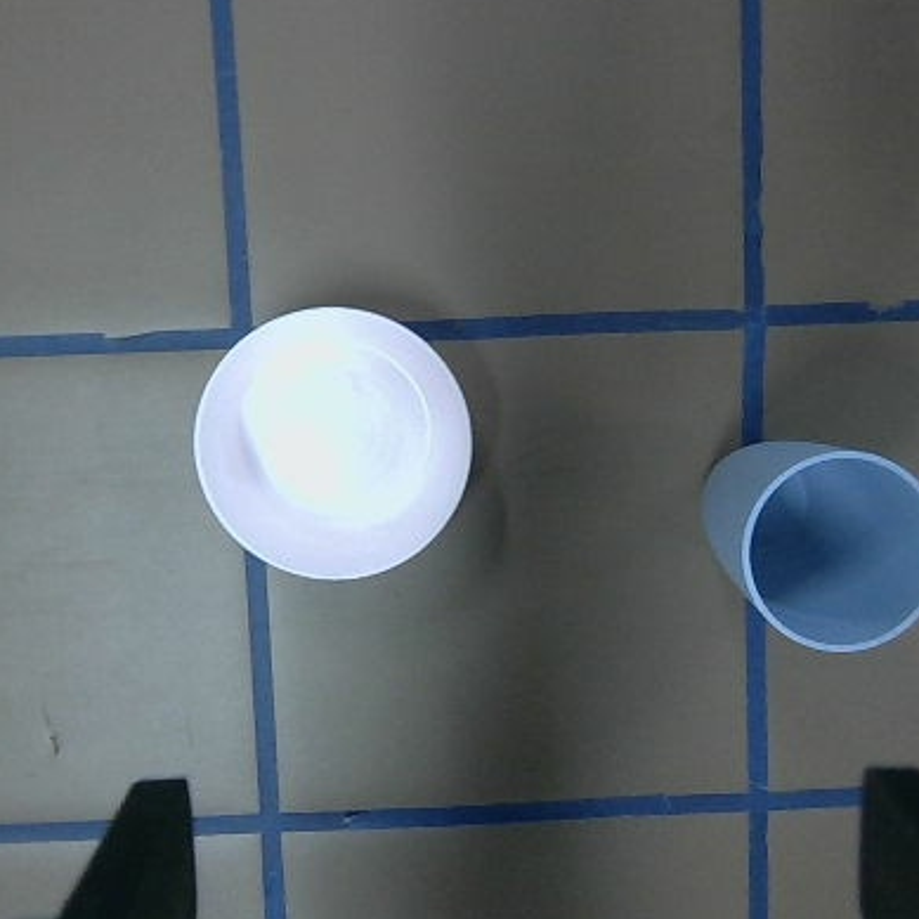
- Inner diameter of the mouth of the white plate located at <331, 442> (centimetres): 11.3
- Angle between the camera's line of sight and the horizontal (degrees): 81
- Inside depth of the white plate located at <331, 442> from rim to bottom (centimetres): 3.8
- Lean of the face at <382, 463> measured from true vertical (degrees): 82
